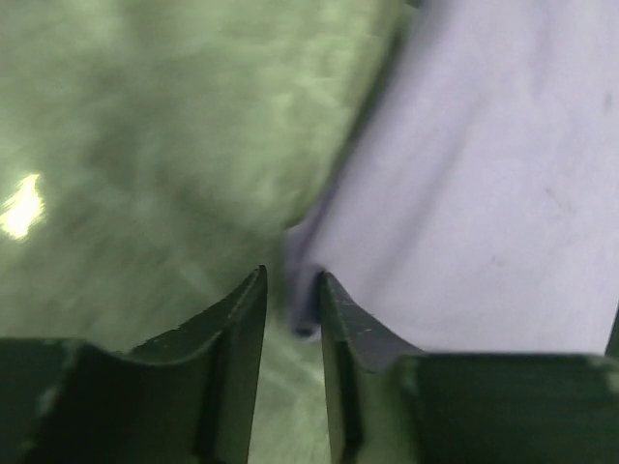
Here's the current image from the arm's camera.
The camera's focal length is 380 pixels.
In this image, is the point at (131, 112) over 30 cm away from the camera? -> No
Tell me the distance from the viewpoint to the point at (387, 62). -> The point at (387, 62) sits about 17 cm away.
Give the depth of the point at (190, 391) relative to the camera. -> Close to 7 cm.
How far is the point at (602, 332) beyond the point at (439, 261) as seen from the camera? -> About 5 cm.
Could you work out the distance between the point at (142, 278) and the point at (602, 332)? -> Somewhere around 26 cm.
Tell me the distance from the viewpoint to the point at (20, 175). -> 11 cm from the camera.
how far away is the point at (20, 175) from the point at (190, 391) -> The distance is about 9 cm.
